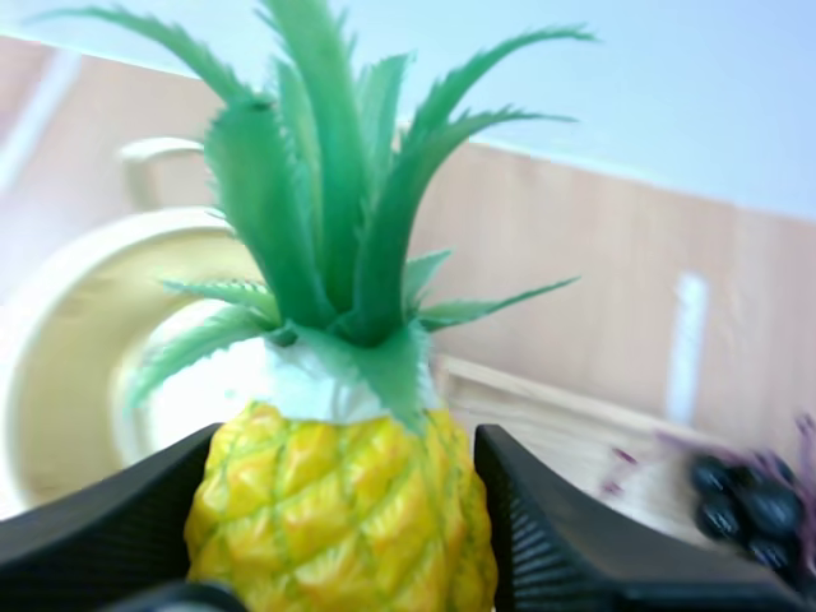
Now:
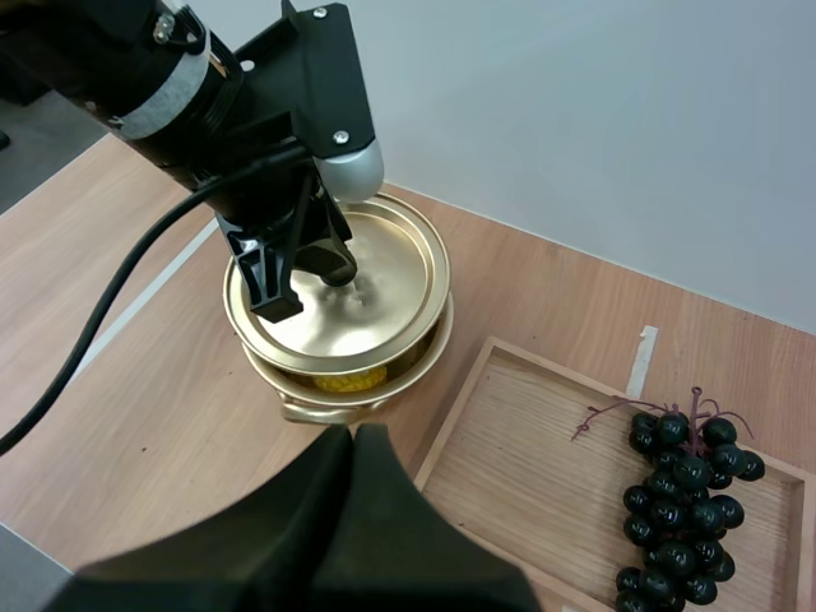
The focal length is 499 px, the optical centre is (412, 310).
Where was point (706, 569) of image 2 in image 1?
out of view
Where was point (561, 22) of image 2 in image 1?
out of view
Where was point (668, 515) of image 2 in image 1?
out of view
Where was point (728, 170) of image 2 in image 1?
out of view
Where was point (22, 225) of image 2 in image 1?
out of view
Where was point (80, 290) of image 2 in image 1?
out of view
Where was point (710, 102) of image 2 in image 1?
out of view
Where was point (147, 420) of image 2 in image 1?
out of view
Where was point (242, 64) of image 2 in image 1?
out of view
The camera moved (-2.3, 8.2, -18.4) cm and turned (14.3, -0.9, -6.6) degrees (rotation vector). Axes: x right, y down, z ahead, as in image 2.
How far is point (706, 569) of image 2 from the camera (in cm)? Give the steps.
Match in image 1: out of view, so can't triangulate
Depth by eye ~ 30.5 cm
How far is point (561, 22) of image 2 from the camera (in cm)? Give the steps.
Match in image 1: out of view, so can't triangulate
Depth by eye ~ 34.7 cm
